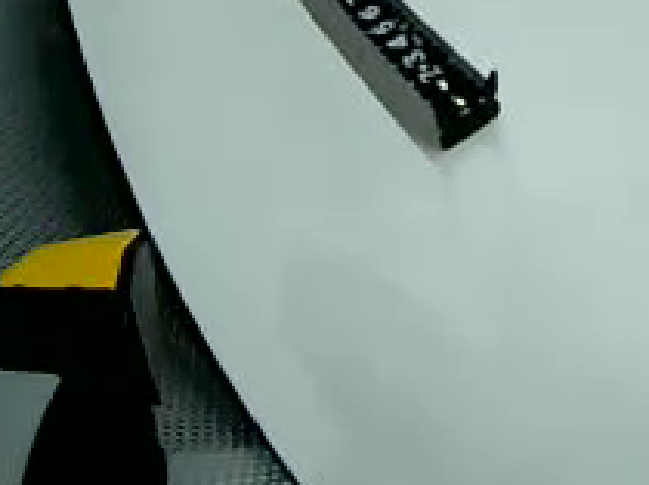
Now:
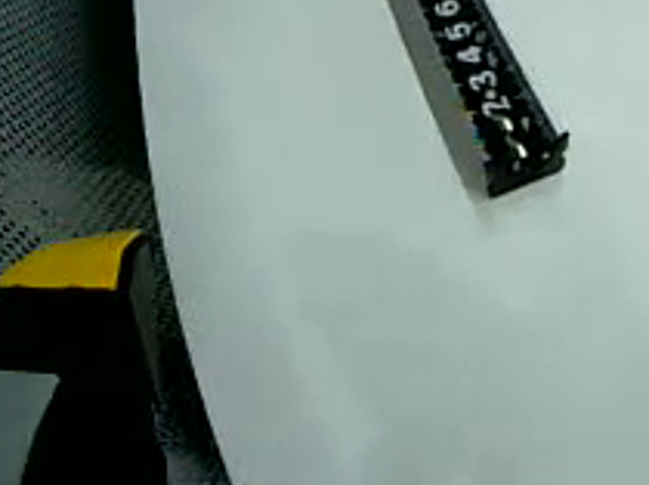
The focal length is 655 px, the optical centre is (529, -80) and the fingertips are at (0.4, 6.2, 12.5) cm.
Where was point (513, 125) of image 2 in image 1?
[448, 85]
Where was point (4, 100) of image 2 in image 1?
out of view
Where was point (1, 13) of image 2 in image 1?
out of view
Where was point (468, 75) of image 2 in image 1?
[400, 57]
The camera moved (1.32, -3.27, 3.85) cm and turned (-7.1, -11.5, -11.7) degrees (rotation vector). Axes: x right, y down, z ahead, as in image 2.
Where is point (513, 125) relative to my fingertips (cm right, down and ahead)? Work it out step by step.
In image 1: (448, 85)
Lens distortion: small
Corrected for the turn = (448, 85) rotated by (7.1, 11.5, 11.7) degrees = (557, -6)
Disparity in y = -6 - 125 = -131 px
Pixels from centre = -6 - (-80) = 74 px
Depth = (focal length × move down - pixels from centre × move ahead) / disparity = (655 × (-3.27) - 74 × 3.85) / (-131) = (-2141.85 - 284.9) / (-131) = -2426.75 / (-131) = 18.5 cm
Right of the camera ≈ -0.5 cm
Down from the camera ≈ 6.0 cm
Offset = (right, down, depth) - fingertips = (-0.5, 6.0, 18.5) - (0.4, 6.2, 12.5) = (-0.9, -0.2, 6.0) cm
Would closing now pinch that exact spot? no
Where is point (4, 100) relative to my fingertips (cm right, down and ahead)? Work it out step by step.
In image 1: out of view, so can't triangulate
Estimated depth ≈ 16.4 cm
Right of the camera ≈ -17.9 cm
Down from the camera ≈ 6.1 cm
Offset = (right, down, depth) - fingertips = (-17.9, 6.1, 16.4) - (0.4, 6.2, 12.5) = (-18.3, -0.1, 3.9) cm
Would closing now pinch that exact spot? no
